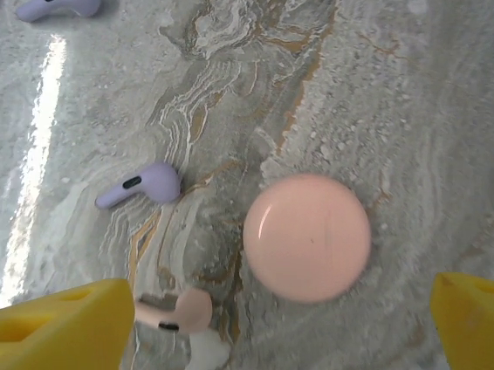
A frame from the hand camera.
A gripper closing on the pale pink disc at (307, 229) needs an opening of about 5 cm.
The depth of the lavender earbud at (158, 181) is 13 cm.
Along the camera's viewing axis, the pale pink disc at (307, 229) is 13 cm out.
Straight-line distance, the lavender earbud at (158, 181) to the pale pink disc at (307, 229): 6 cm.
